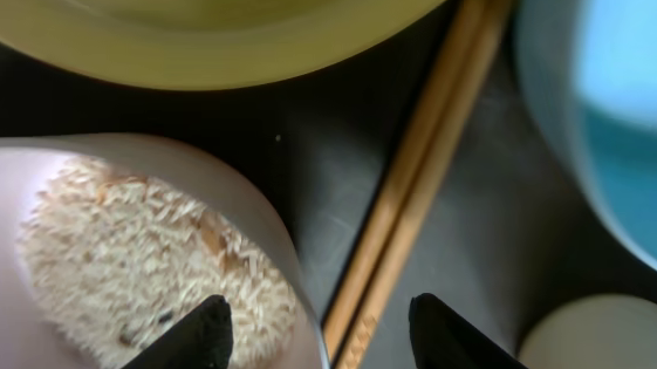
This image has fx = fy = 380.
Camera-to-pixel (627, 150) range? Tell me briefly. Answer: Around 11.1 cm.
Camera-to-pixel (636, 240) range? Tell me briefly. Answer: Around 7.5 cm.
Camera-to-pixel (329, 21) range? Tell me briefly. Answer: Around 9.4 cm.
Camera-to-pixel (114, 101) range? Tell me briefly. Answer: Around 11.1 cm.
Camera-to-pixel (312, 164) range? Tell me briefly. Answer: Around 11.9 cm.
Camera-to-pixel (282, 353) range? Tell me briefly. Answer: Around 13.1 cm.
